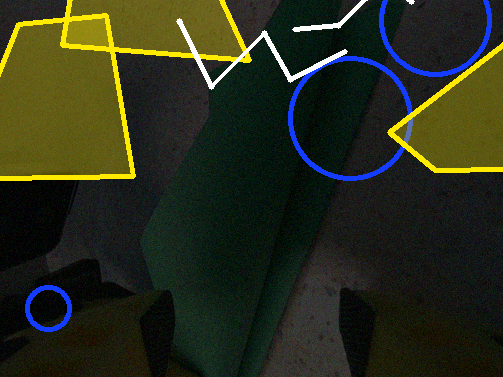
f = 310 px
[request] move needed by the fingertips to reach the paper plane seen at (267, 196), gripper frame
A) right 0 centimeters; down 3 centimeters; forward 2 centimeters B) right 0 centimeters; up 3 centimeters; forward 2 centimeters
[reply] B) right 0 centimeters; up 3 centimeters; forward 2 centimeters
